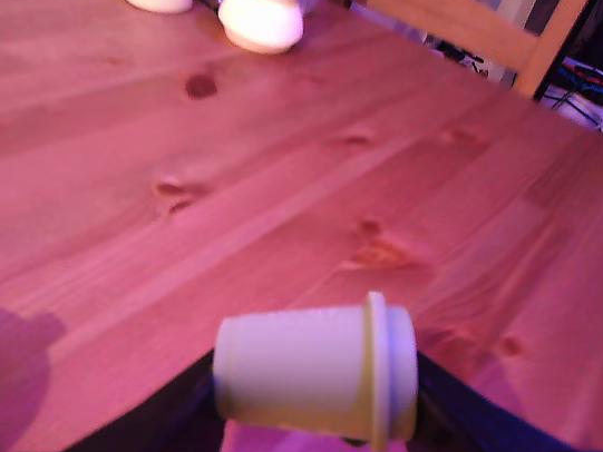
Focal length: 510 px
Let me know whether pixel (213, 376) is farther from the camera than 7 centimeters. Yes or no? yes
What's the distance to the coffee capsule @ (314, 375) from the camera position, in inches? 4.0 inches
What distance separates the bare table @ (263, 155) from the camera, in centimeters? 36.2 centimeters
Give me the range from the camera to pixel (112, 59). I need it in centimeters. 41.5 centimeters
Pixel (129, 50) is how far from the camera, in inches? 17.1 inches
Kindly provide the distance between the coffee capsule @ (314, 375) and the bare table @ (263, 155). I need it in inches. 10.8 inches
